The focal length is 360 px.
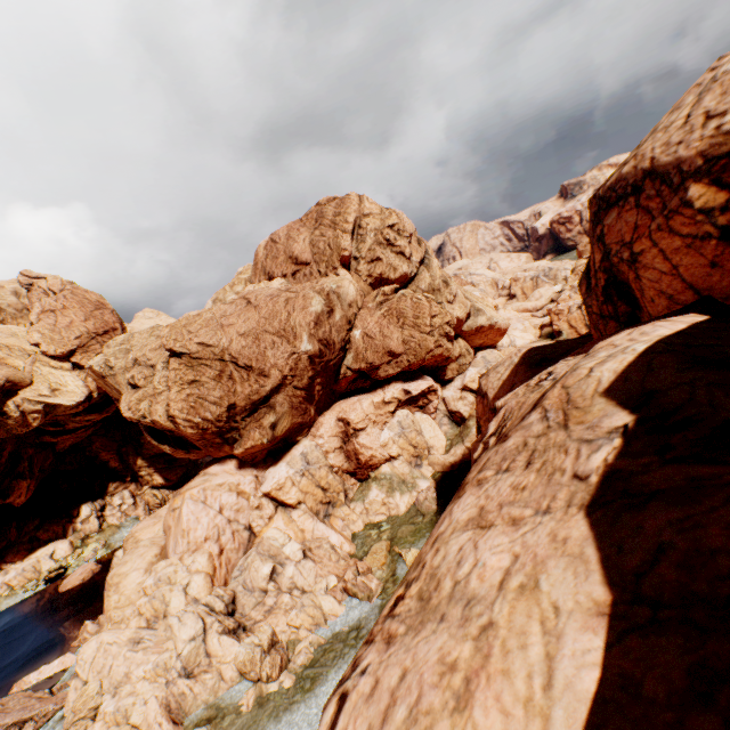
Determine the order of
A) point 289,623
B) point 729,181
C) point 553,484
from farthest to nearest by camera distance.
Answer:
point 289,623, point 729,181, point 553,484

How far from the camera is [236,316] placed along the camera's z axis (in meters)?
34.9

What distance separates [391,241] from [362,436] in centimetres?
2337

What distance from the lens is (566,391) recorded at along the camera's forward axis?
886 cm

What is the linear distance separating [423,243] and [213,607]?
43482 mm

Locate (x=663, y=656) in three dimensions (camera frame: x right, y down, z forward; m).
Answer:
(3.16, 3.08, 3.86)

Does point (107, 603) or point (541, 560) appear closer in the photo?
point (541, 560)

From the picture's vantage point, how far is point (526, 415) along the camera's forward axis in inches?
384

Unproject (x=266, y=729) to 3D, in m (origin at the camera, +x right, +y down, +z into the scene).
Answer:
(-5.23, 19.33, 19.36)

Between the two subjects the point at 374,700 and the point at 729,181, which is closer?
the point at 374,700

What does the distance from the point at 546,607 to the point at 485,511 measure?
2706 millimetres

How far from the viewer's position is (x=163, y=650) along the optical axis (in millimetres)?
22938

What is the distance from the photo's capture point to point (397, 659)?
6109 mm

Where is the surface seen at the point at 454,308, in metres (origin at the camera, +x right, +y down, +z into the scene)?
(11.10, -7.00, 45.25)

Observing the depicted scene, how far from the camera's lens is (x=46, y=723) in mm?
24609

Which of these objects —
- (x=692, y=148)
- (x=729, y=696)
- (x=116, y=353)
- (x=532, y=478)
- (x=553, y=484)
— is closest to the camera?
(x=729, y=696)

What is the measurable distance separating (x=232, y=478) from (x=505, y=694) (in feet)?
109

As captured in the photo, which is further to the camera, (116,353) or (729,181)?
(116,353)

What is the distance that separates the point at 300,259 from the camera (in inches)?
1764

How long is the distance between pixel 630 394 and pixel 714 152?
280 inches

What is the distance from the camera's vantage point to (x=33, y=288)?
56.1 m

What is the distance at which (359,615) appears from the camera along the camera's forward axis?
84.0 ft

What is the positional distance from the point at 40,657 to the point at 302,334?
36.9m
